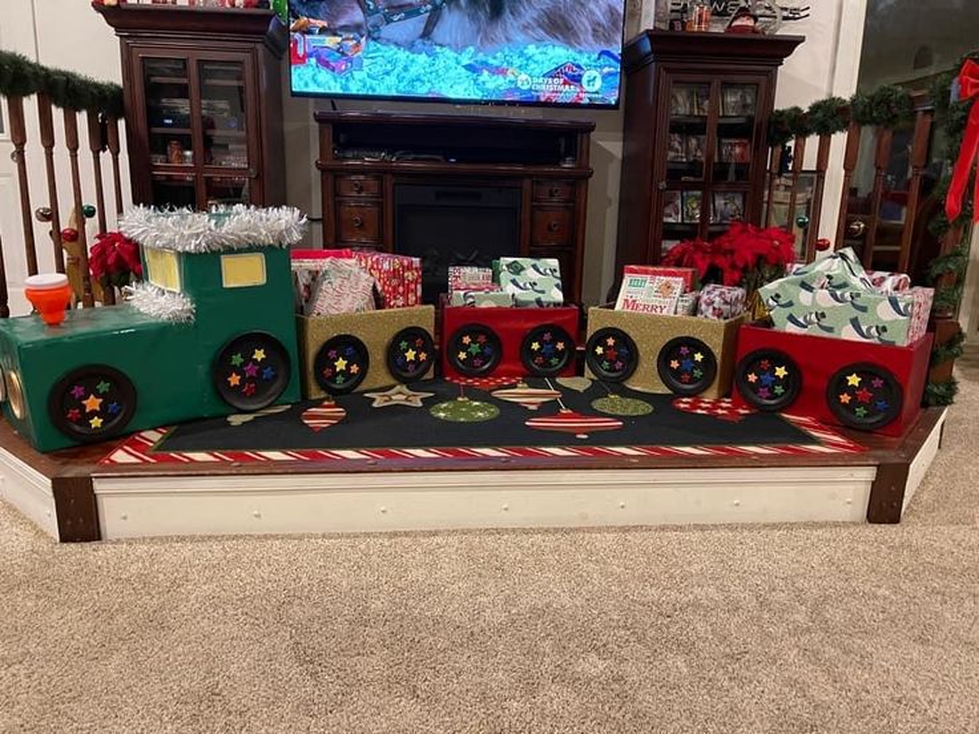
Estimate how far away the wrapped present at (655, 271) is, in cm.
209.2
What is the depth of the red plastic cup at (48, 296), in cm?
157.9
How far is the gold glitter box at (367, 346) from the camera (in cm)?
197.6
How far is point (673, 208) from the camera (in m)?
3.559
